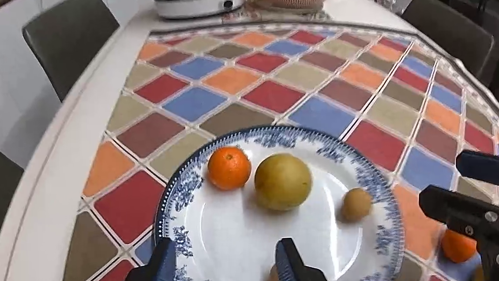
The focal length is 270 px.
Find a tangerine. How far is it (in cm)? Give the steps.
Location: (228, 168)
Opposite edges: (224, 191), (233, 146)
Size in the image = √((233 - 224)² + (191 - 146)²) = 46 px
Physical size ≈ 4.1 cm
Distance from the camera = focal length · physical size / size in the image = 270 · 4.1 / 46 = 24.1 cm
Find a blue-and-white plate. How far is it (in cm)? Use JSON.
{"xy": [387, 212], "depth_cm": 21.3}
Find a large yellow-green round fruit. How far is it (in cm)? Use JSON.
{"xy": [282, 182], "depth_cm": 20.9}
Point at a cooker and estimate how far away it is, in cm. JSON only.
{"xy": [196, 6], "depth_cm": 56.1}
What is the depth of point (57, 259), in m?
0.22
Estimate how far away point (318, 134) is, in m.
0.28
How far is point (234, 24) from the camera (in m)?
0.55
